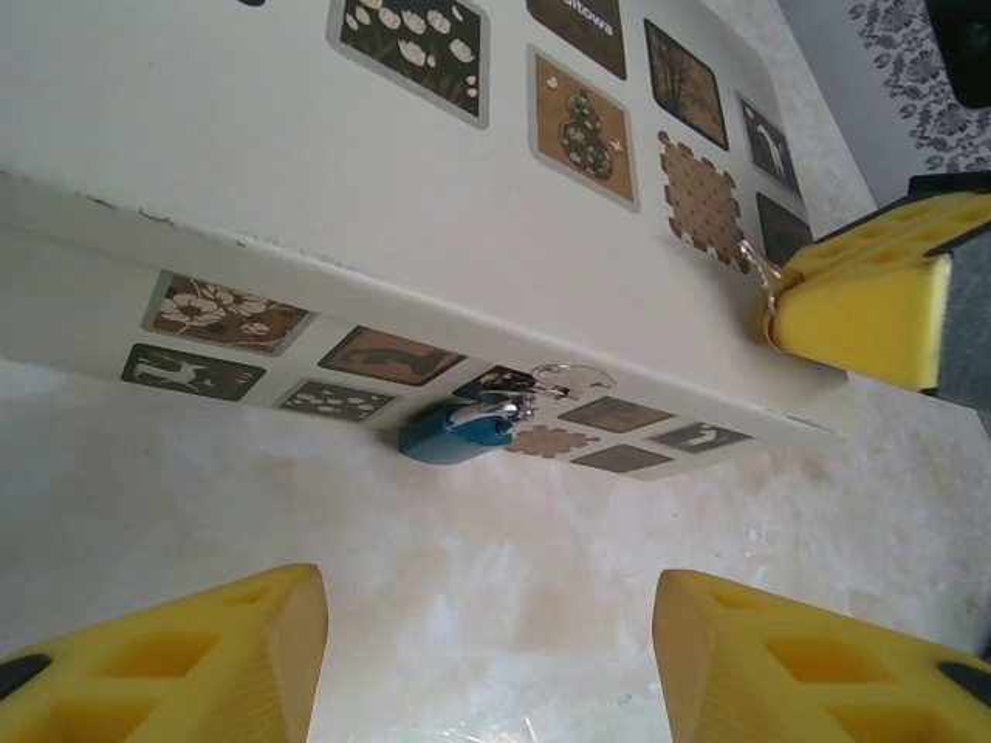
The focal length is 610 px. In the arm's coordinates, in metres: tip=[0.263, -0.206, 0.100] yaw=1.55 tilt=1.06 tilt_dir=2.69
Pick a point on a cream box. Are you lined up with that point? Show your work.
Cream box: at (233, 138)
Spot straight below the gripper: (467, 602)
Offset right in the picture ≈ -0.051 m
Offset up in the picture ≈ 0.068 m
Picture right, in the arm's axes = (cos(yaw), sin(yaw)) = (cos(1.55), sin(1.55)) = (0.021, 1.000)
Picture up, in the arm's axes = (-sin(yaw), cos(yaw)) = (-1.000, 0.021)
Move = offset right × picture right + offset up × picture up = -0.051 × (0.021, 1.000) + 0.068 × (-1.000, 0.021) = (-0.069, -0.050) m
New position = tip + move = (0.263, -0.206) + (-0.069, -0.050) = (0.194, -0.256) m
Distance to move = √((-0.069)² + (-0.050)²) = 0.085 m
Lined up (within 0.02 m)? 0.085 ≥ 0.02, so no
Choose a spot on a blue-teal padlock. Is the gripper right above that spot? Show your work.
Blue-teal padlock: at (454, 432)
Spot straight below the gripper: (467, 602)
Offset right in the picture ≈ 0.025 m (as if seen from straight overhead; perspective puts the point's pixel left of the landing spot)
Offset up in the picture ≈ 0.050 m
Picture right, in the arm's axes = (cos(yaw), sin(yaw)) = (cos(1.55), sin(1.55)) = (0.021, 1.000)
Picture up, in the arm's axes = (-sin(yaw), cos(yaw)) = (-1.000, 0.021)
Move = offset right × picture right + offset up × picture up = 0.025 × (0.021, 1.000) + 0.050 × (-1.000, 0.021) = (-0.049, 0.026) m
New position = tip + move = (0.263, -0.206) + (-0.049, 0.026) = (0.214, -0.180) m
Distance to move = √((-0.049)² + 0.026²) = 0.055 m
Lined up (within 0.02 m)? 0.055 ≥ 0.02, so no
